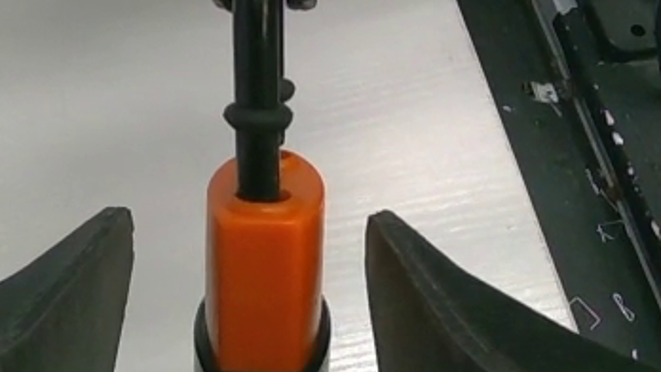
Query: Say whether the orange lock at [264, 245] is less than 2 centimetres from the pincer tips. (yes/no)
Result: no
